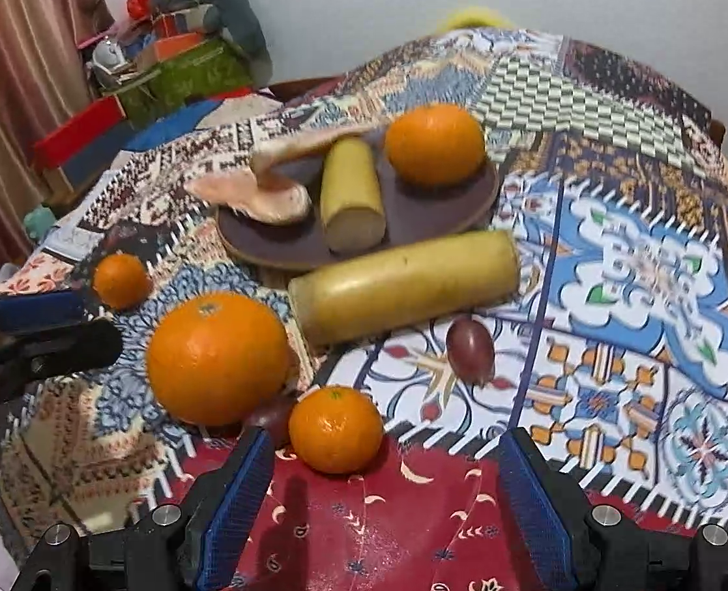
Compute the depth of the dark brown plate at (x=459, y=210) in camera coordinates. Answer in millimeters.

The dark brown plate at (x=459, y=210) sits about 237 millimeters away.

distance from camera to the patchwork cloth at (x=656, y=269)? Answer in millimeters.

Approximately 193 millimeters.

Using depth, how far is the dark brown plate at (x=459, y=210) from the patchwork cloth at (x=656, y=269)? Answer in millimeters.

That's roughly 127 millimeters.

